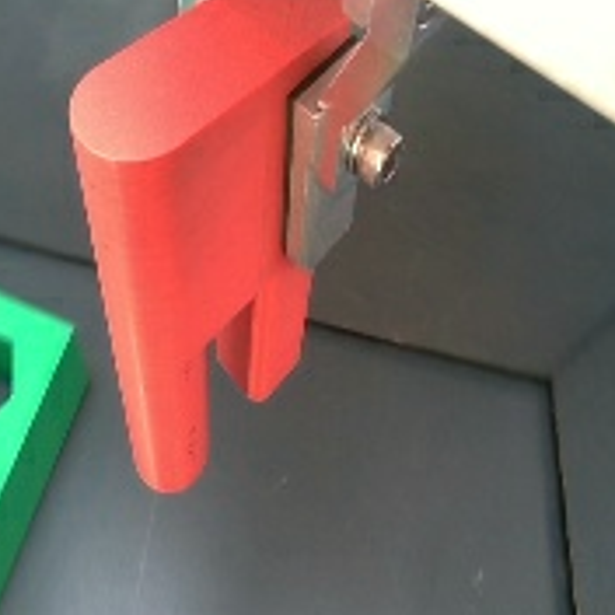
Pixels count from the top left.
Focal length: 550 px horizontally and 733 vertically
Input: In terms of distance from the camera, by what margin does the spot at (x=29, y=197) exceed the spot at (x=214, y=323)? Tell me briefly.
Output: Around 23.5 cm deeper.
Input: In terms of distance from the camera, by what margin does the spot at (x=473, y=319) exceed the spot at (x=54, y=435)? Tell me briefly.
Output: Around 7.4 cm deeper.
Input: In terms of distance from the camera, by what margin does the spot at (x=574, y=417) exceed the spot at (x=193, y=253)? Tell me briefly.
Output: Around 25.7 cm deeper.
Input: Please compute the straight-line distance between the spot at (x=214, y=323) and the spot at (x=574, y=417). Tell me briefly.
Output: ~31.1 cm
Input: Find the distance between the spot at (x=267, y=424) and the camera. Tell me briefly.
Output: The camera is 35.8 cm from the spot at (x=267, y=424).
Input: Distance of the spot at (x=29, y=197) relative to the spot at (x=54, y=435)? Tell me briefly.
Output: I'd say 14.1 cm.
